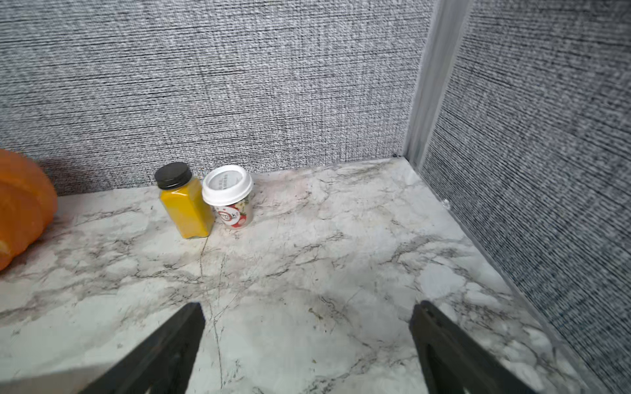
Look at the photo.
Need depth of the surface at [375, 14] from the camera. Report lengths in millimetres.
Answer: 346 millimetres
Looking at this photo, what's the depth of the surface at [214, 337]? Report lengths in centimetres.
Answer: 24.3 centimetres
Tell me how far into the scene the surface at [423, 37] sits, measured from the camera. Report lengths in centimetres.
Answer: 37.1 centimetres
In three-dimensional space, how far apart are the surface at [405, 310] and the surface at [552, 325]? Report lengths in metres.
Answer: 0.157 metres
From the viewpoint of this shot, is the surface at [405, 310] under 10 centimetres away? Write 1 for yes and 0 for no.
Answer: 0
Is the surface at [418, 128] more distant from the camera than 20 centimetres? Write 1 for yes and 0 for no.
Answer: 1
